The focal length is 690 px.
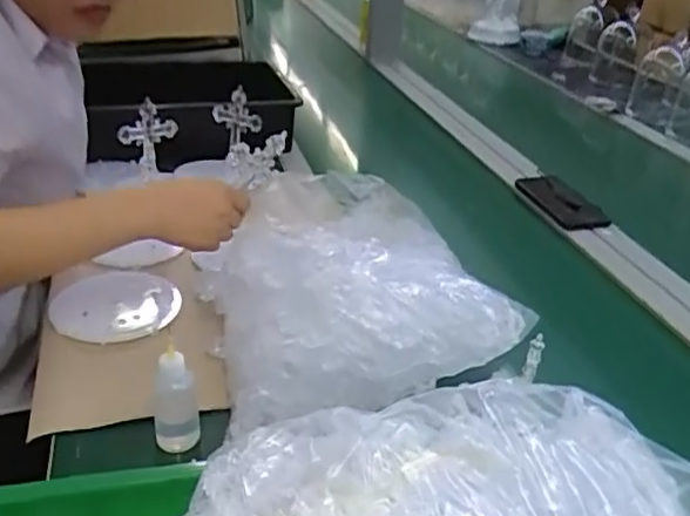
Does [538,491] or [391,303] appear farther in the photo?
[391,303]

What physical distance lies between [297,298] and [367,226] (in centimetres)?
17.4

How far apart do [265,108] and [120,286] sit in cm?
39.3

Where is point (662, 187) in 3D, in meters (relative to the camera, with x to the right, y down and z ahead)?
(0.588, -0.131, 1.278)

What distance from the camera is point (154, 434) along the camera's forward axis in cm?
57.6

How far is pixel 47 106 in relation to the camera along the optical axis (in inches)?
28.73

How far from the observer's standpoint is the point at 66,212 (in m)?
0.609

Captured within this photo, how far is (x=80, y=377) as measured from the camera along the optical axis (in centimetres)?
71.7

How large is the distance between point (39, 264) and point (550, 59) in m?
1.344

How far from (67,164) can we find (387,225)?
356mm

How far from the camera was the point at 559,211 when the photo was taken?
37.27 inches

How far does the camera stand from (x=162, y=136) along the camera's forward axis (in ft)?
3.192

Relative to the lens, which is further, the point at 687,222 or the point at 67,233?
the point at 687,222

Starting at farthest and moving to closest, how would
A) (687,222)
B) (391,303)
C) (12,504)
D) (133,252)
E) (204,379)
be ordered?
(687,222)
(133,252)
(204,379)
(391,303)
(12,504)

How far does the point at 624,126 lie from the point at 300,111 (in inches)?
27.31

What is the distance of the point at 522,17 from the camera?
1.723 metres

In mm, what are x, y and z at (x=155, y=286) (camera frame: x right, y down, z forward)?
(-214, 33, 782)

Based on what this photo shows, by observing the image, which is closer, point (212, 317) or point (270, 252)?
point (270, 252)

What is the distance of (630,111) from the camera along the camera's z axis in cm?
134.4

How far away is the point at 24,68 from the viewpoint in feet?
2.233

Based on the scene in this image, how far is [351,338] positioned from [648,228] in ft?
3.031

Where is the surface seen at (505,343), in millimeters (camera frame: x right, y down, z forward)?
(124, 66, 533)

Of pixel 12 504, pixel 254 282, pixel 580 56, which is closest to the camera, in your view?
pixel 12 504
